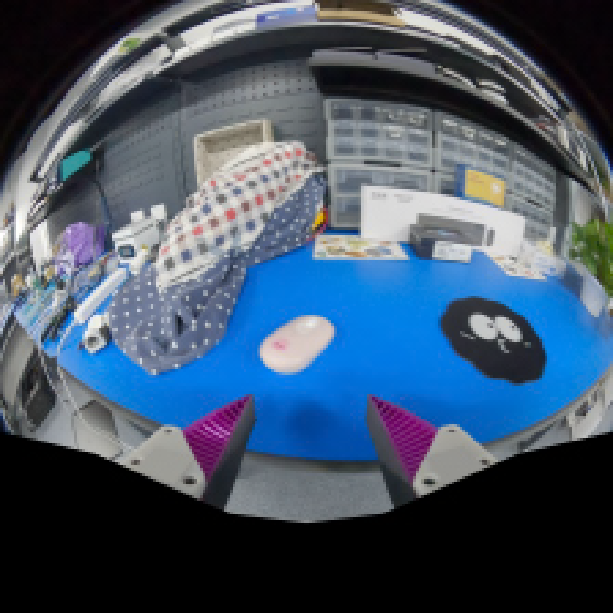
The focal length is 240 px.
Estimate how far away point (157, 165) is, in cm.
71.2
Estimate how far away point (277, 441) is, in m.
0.198
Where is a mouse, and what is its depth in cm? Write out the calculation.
Position in the image: (291, 348)
Edge pixels: (283, 328), (314, 359)
Size in the image = √((314 - 283)² + (359 - 328)²) = 44 px
Actual size ≈ 5.2 cm
Distance from the camera = focal length · actual size / size in the image = 240 · 5.2 / 44 = 28.4 cm
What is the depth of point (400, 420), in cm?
11.3
